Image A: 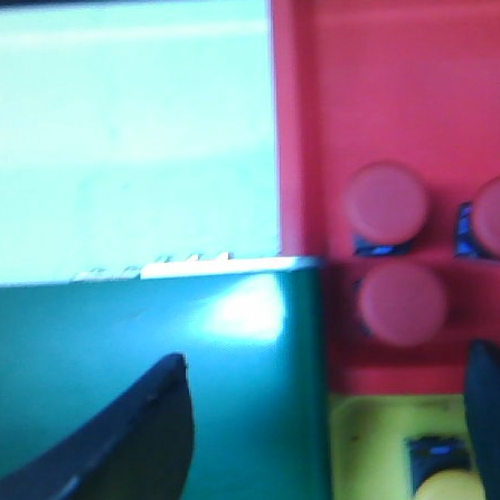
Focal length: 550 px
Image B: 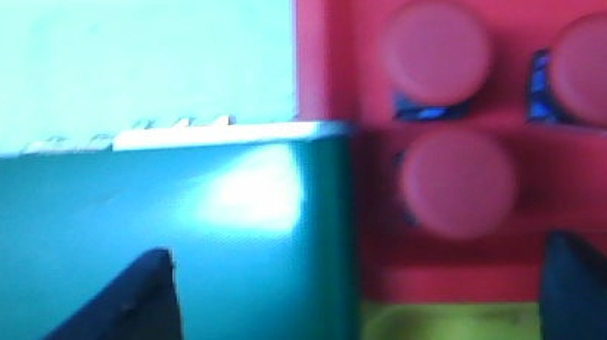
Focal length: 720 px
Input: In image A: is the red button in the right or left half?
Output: Right
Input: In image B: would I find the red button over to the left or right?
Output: Right
